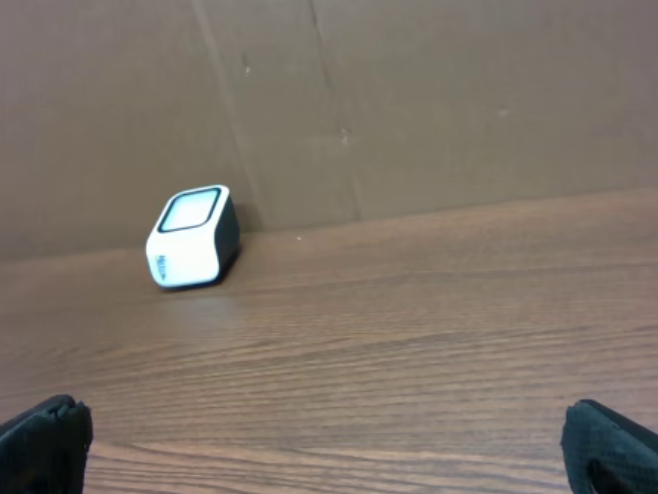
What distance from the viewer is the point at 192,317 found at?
52.9 cm

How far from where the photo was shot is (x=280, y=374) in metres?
0.406

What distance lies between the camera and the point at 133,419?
0.397 m

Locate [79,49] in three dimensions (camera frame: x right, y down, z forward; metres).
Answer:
(-0.340, -0.269, 0.653)

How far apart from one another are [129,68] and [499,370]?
0.594 metres

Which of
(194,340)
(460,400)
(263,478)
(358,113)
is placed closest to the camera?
(263,478)

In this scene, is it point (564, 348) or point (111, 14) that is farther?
point (111, 14)

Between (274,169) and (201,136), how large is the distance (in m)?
0.111

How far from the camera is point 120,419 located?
1.316ft

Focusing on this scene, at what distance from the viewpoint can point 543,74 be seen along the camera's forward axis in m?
0.531

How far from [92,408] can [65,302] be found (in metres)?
0.277

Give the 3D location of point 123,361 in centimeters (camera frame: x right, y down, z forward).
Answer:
(-20.5, 11.4, 48.1)

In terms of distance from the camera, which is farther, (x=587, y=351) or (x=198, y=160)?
(x=198, y=160)

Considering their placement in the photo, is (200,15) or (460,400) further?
(200,15)

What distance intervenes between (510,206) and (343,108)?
0.794ft

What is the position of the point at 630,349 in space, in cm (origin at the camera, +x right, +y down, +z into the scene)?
(21.7, 7.4, 33.9)

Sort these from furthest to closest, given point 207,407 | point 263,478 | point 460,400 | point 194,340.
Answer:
point 194,340, point 207,407, point 460,400, point 263,478

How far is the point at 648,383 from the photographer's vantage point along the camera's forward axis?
30.9cm

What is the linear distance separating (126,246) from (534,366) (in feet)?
2.195

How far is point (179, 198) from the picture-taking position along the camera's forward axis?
643mm

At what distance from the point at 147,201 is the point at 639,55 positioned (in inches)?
26.47

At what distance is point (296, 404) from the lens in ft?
1.208

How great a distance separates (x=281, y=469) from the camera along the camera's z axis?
31.7 cm
